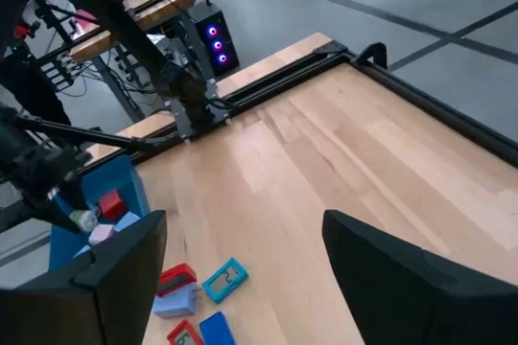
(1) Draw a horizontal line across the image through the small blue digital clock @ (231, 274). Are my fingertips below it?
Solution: No.
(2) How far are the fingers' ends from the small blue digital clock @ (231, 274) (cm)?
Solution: The distance from the fingertips to the small blue digital clock @ (231, 274) is 37.7 cm.
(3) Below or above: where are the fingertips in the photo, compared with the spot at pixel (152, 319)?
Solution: The fingertips appear above the spot at pixel (152, 319) in the photo.
